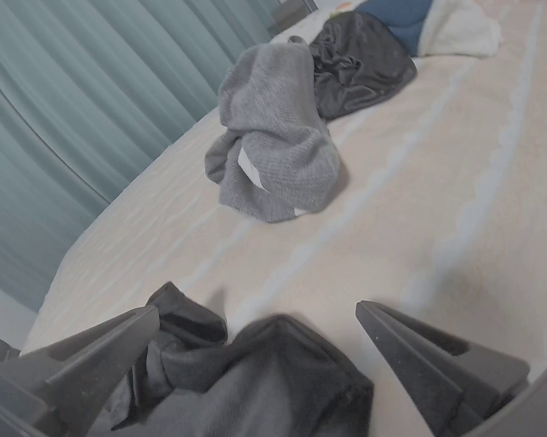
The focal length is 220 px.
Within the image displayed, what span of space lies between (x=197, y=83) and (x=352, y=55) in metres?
1.152

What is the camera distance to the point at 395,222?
0.445 feet

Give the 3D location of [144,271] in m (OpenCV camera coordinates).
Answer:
(-0.177, 0.077, 0.269)

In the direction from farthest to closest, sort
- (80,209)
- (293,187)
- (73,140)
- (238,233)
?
1. (80,209)
2. (73,140)
3. (238,233)
4. (293,187)

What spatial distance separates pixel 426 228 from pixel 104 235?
76.1 cm

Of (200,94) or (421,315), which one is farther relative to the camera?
(200,94)

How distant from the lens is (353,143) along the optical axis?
0.211 metres

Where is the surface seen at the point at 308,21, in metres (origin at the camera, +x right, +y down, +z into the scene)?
(0.136, -0.654, 0.559)

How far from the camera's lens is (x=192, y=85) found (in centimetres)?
106.4

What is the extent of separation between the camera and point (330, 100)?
0.245m

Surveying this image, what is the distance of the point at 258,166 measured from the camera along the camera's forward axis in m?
0.174

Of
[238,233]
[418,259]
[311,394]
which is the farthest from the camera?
[238,233]

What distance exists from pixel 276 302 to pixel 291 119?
14.4 centimetres

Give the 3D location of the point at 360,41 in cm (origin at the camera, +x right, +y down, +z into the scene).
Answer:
(12.2, -22.9, 22.4)

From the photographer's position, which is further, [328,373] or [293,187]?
[293,187]

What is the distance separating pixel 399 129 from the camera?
18.6cm

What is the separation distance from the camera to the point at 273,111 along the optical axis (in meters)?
0.170

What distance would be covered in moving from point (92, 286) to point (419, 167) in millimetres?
556

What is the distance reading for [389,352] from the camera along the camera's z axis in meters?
0.071

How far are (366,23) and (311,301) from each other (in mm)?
344

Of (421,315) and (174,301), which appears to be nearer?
(421,315)

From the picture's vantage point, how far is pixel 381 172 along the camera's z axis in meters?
0.168

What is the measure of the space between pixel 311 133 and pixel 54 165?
5.187 feet
